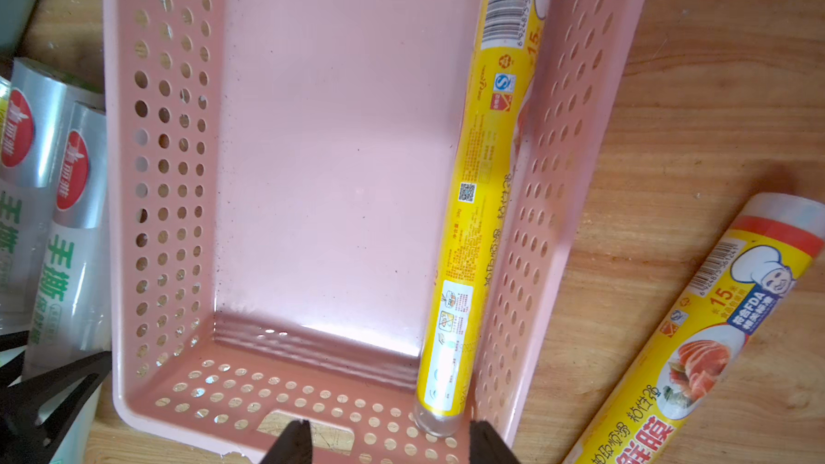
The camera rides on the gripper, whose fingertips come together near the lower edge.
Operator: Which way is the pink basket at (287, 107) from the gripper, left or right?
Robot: Should be left.
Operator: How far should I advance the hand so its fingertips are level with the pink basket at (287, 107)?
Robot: 19.9 cm from the fingertips.
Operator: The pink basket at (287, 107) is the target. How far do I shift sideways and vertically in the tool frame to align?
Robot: Go 8.7 cm left and 8.4 cm up.
